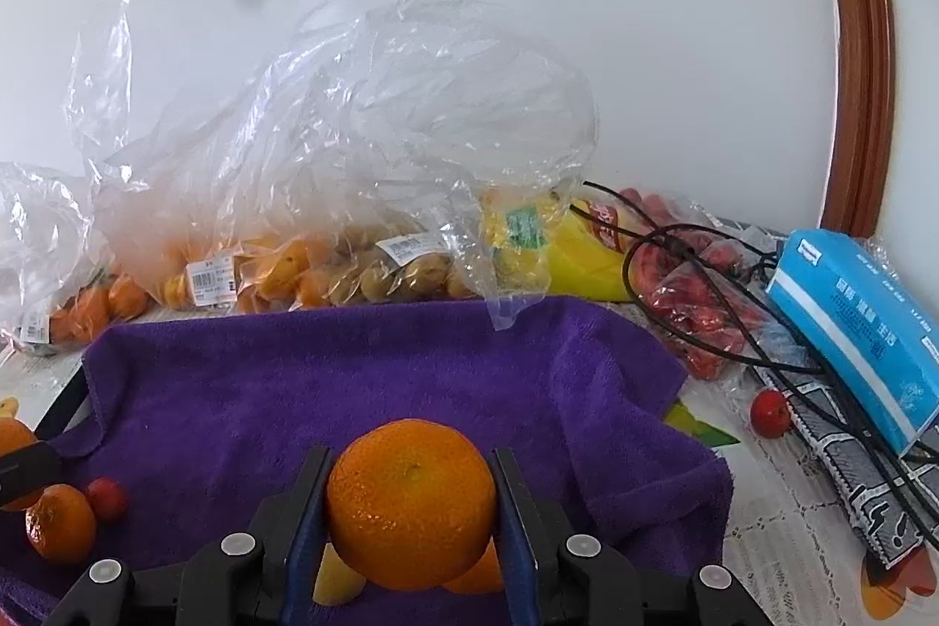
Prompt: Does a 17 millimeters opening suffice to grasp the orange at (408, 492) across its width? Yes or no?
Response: No

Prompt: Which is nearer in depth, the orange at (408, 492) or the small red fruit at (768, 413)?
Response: The orange

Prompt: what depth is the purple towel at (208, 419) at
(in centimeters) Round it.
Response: 25 centimeters

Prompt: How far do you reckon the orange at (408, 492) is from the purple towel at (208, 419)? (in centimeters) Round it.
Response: 20 centimeters

